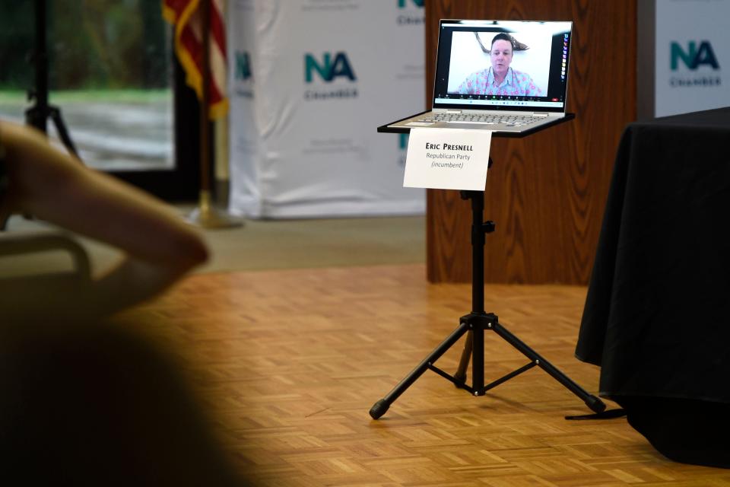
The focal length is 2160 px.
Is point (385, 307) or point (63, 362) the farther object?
point (385, 307)

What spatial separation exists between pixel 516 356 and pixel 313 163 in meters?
5.96

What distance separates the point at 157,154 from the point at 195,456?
46.4 feet

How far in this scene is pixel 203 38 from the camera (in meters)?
12.9

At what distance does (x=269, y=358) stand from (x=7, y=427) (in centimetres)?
659

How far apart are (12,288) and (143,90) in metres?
14.0

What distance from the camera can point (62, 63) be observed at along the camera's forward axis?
14.8 metres

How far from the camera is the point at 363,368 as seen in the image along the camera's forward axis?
24.4 feet

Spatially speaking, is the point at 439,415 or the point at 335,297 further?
the point at 335,297

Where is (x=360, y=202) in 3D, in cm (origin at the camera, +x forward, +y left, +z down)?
(1376, 3, -26)

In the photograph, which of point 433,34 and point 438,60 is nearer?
point 438,60

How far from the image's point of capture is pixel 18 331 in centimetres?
113

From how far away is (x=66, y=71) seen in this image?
48.6 feet

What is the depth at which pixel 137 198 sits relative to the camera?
1.23 m

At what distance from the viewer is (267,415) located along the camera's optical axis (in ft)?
21.0

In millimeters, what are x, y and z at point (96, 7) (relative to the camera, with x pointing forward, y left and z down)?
(14672, 1825, -1598)

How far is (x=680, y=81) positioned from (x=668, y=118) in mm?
4920

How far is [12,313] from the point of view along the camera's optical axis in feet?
3.72

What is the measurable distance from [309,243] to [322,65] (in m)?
1.63

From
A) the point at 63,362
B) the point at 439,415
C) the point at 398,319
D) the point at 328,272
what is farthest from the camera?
the point at 328,272

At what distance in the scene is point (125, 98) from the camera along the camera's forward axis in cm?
1503

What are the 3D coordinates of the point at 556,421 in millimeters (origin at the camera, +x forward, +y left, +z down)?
(6281, -556, 516)

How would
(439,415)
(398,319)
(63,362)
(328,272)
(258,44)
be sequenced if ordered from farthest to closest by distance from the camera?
(258,44) → (328,272) → (398,319) → (439,415) → (63,362)
